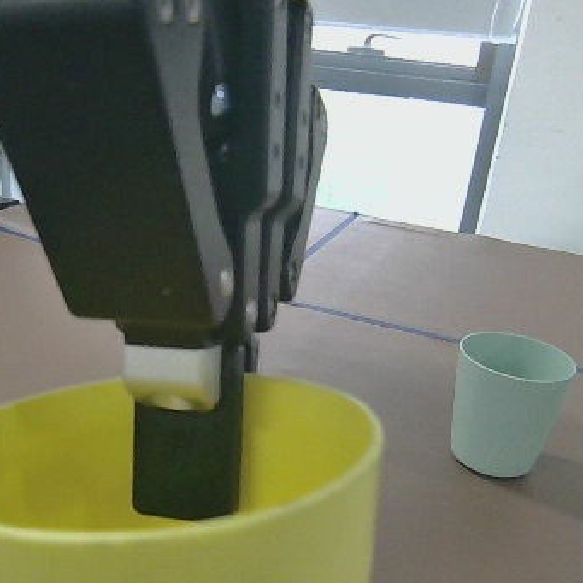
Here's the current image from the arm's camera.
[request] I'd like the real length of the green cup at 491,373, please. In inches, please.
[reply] Roughly 4.0 in.
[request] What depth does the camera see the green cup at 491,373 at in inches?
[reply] 20.4 in or so.
